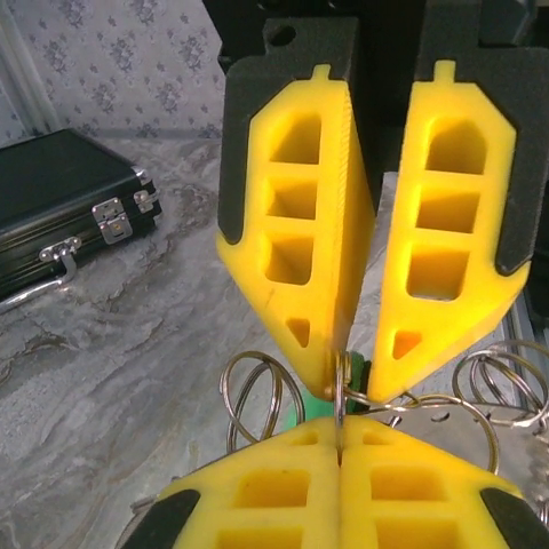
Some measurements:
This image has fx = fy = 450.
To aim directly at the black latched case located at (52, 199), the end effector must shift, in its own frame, down.
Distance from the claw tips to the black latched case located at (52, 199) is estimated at 404 mm.
